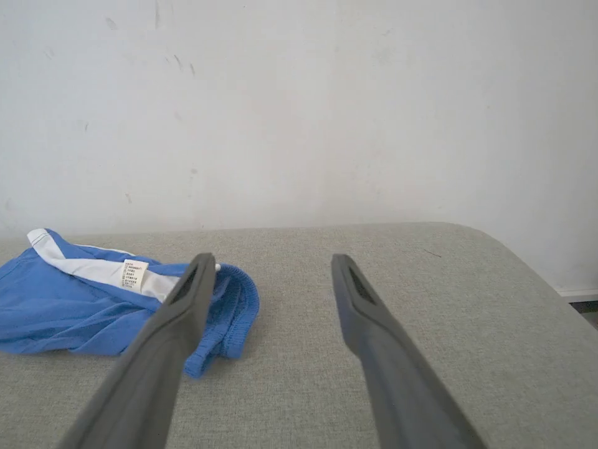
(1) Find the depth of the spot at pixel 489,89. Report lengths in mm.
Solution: 468 mm from the camera.
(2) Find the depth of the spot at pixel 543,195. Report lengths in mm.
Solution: 570 mm from the camera.
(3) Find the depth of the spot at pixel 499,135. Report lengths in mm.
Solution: 506 mm from the camera.
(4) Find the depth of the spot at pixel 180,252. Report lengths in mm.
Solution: 367 mm from the camera.
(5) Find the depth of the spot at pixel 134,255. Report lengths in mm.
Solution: 332 mm from the camera.
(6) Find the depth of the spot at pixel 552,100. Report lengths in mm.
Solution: 483 mm from the camera.
